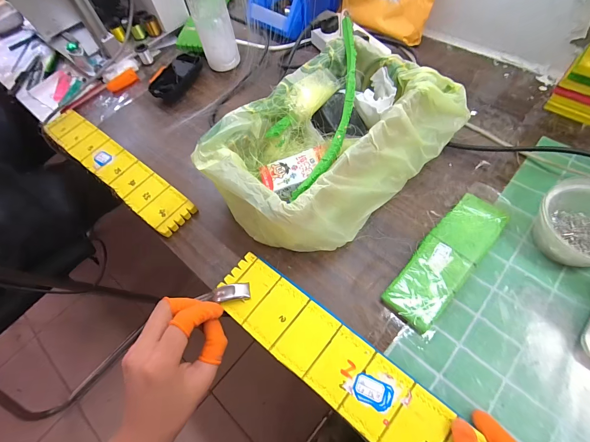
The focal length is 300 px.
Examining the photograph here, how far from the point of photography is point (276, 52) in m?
0.557

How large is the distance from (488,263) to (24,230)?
2.607 feet

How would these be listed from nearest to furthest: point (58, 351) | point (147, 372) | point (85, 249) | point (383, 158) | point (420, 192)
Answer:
point (147, 372), point (383, 158), point (420, 192), point (85, 249), point (58, 351)

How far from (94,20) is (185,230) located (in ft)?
1.383

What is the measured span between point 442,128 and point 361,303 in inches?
9.63

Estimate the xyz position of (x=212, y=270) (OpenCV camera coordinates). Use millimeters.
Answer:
(-101, 61, 365)

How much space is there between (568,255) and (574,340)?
8.3cm

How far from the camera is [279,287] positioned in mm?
325

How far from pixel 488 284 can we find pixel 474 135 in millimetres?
227

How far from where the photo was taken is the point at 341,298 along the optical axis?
0.337 m

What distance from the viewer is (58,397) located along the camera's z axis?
1073mm

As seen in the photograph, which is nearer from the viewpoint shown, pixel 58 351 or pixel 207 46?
pixel 207 46

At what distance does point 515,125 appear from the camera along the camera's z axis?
438 millimetres

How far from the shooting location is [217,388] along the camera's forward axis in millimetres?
910

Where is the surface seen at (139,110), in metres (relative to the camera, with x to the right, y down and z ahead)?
(-0.281, -0.200, 0.535)

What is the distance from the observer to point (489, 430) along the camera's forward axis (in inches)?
9.76

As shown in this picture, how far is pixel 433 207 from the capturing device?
38.5cm

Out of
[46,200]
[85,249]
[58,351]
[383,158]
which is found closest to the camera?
[383,158]

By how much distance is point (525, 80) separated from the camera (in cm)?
48.6

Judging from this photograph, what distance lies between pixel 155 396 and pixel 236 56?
0.559 meters

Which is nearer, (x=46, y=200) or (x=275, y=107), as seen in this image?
(x=275, y=107)

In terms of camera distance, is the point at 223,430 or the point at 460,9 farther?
the point at 223,430

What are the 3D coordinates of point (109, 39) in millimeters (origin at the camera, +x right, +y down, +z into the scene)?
(-340, -332, 543)
